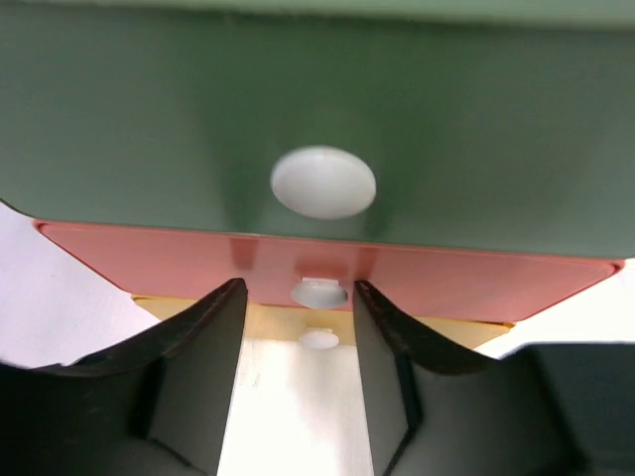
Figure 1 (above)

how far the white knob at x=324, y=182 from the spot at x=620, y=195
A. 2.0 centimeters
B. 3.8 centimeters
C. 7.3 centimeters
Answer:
C
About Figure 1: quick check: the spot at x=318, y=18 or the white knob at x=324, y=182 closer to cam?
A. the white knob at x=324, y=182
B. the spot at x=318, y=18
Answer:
B
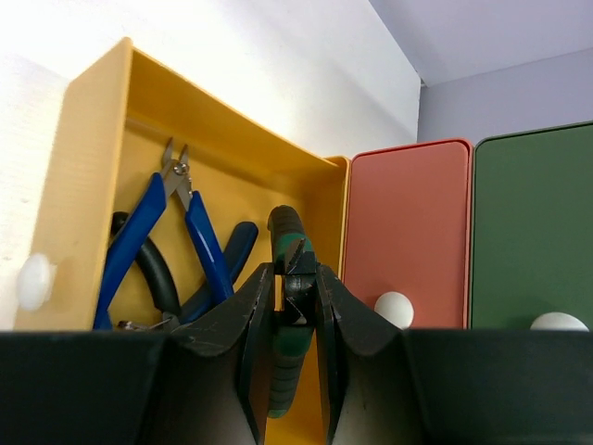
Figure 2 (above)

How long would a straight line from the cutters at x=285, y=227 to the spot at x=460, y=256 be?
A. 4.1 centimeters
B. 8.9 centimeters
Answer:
B
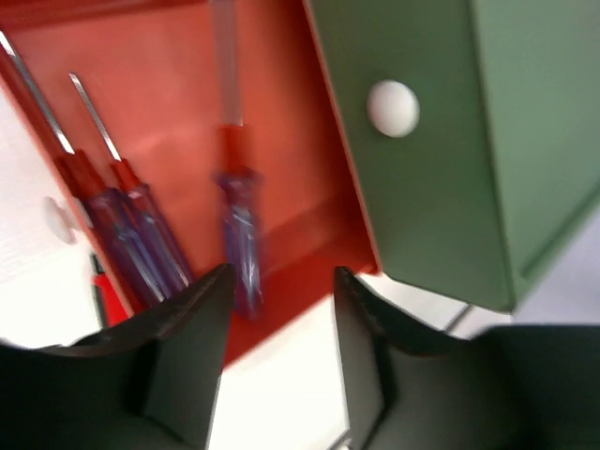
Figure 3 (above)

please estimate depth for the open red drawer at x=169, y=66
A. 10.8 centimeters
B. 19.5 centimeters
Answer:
B
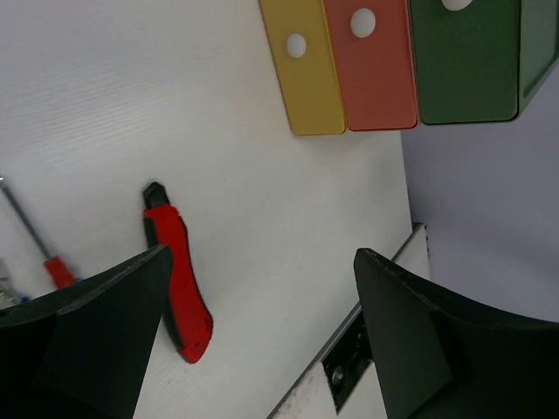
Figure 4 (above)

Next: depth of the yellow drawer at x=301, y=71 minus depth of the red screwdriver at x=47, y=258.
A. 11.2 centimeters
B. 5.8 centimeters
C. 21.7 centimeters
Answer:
A
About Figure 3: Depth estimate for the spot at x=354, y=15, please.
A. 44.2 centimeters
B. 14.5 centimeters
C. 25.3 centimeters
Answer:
B
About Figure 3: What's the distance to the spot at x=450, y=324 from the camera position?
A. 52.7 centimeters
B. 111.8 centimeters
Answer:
A
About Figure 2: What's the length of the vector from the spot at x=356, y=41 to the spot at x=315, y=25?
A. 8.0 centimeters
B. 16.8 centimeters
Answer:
A
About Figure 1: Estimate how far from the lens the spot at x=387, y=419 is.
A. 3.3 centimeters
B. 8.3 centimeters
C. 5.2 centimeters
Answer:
B
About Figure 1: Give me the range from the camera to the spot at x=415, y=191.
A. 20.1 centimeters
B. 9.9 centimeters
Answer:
B
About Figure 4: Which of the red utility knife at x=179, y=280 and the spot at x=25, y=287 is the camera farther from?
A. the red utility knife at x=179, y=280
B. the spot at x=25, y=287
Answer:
A
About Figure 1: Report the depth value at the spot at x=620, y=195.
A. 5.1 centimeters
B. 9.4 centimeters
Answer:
B
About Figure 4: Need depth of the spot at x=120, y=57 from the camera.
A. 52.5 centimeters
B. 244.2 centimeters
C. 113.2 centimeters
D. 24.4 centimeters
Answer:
D
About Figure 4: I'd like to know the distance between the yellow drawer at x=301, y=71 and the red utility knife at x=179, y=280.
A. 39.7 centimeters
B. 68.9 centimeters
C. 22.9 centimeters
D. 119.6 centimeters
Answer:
C
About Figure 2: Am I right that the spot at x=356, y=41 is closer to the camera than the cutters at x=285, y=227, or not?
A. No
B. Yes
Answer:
A
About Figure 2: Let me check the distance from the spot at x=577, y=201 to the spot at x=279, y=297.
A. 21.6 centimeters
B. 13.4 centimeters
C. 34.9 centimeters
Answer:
B
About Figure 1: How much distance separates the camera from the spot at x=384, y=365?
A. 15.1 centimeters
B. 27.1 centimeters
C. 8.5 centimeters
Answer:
C
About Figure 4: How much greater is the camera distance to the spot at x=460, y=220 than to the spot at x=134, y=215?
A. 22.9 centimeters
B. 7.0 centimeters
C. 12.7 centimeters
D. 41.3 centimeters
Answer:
D
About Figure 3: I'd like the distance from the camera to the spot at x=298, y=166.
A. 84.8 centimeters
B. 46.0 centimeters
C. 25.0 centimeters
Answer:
C
